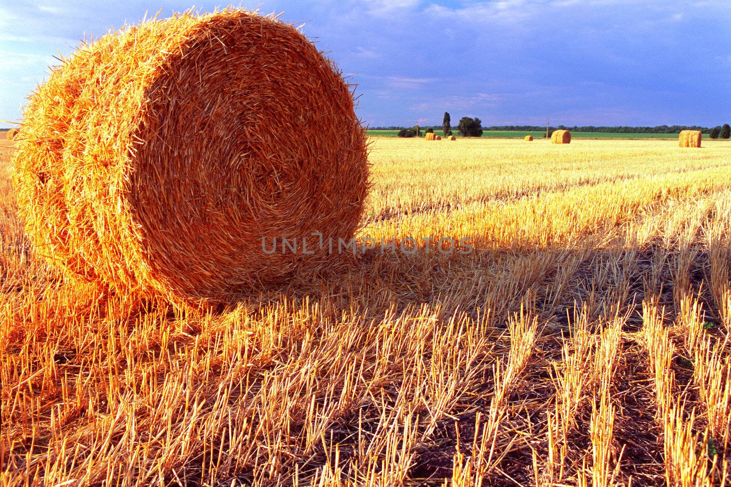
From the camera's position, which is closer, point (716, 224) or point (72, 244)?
point (72, 244)

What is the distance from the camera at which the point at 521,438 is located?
2.26m

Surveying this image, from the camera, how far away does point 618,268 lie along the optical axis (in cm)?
437

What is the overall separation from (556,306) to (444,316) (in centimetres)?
89

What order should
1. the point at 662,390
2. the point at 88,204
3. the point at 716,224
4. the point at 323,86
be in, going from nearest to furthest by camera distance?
1. the point at 662,390
2. the point at 88,204
3. the point at 323,86
4. the point at 716,224

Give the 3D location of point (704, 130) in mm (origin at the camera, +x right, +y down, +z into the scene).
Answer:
(47828, -15911, 73562)

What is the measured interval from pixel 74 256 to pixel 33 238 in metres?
0.47

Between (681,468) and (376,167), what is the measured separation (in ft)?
36.0

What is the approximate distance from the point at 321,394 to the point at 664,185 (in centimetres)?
775

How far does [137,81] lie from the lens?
3133mm

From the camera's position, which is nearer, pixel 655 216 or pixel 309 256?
pixel 309 256

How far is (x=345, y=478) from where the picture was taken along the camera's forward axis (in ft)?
6.65

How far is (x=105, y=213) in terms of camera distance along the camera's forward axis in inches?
125

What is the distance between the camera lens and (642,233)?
5.08 metres

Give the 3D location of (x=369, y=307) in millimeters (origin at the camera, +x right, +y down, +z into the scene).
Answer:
(28, 455, 3713)

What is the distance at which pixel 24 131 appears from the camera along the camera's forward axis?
363 centimetres

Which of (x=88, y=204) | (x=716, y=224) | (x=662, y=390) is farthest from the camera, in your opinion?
(x=716, y=224)

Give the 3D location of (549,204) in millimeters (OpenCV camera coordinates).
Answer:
(2349, -496, 6664)

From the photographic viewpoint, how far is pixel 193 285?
3.61 meters

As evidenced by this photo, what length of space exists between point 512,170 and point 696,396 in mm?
9951

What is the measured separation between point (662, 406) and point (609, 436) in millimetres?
498

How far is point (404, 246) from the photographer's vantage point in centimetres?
497

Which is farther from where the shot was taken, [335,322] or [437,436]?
[335,322]
